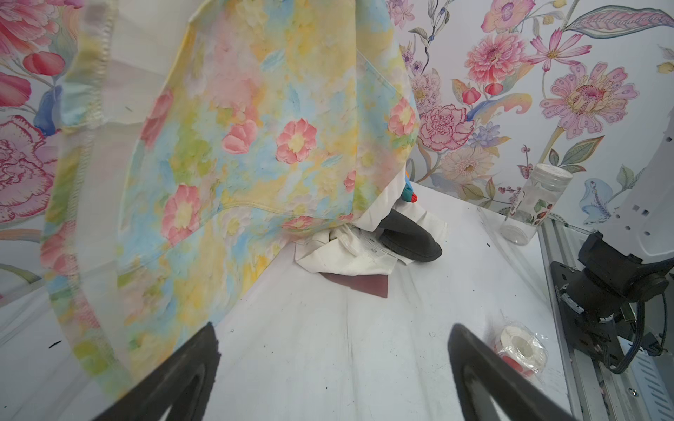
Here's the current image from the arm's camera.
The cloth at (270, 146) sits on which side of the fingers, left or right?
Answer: left
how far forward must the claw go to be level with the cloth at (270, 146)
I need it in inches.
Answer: 9.2
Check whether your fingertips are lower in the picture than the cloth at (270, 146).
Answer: yes
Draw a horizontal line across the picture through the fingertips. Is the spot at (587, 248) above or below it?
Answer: above
